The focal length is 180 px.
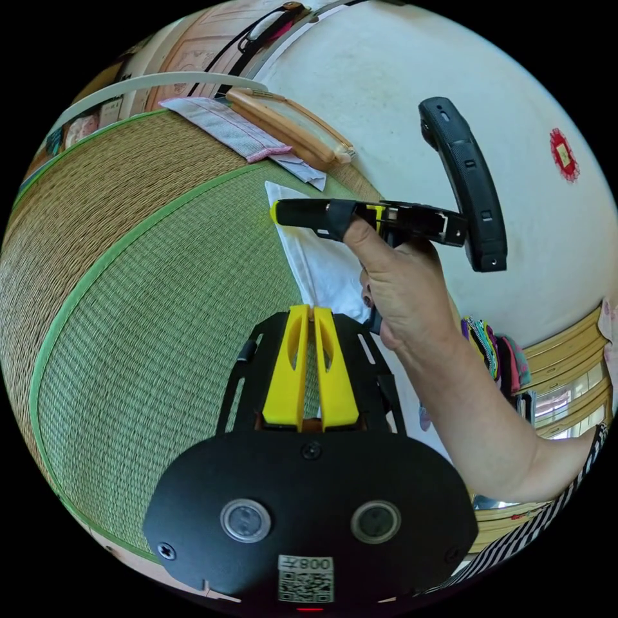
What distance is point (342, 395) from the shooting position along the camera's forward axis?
68 millimetres

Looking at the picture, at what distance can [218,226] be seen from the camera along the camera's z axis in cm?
15.4

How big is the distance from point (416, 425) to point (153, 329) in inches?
14.79

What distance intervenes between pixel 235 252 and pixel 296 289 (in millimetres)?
73

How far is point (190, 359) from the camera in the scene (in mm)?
109

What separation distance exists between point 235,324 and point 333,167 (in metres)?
0.41

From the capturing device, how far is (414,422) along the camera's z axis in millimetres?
247

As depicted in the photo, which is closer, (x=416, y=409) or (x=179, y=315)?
(x=179, y=315)

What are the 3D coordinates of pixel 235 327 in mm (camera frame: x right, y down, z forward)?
(-61, 11, 138)

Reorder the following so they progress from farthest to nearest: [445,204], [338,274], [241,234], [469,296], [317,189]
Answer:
1. [469,296]
2. [445,204]
3. [317,189]
4. [338,274]
5. [241,234]

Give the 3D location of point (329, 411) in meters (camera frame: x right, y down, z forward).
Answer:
(0.007, 0.037, 0.063)

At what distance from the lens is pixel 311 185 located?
293mm

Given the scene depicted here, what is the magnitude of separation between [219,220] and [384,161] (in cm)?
67.6

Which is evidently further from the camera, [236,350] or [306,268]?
[306,268]

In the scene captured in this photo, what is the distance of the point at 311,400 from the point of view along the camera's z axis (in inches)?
6.23

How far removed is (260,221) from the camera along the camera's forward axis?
0.622 ft

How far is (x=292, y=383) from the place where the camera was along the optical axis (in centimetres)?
7.3

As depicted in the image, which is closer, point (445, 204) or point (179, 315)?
point (179, 315)

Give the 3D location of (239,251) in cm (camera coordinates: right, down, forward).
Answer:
(-7.0, -6.0, 16.1)

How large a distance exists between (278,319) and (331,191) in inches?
14.00

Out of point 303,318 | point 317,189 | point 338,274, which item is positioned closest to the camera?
point 303,318

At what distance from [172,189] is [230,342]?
0.588ft

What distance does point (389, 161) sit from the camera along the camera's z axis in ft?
1.59
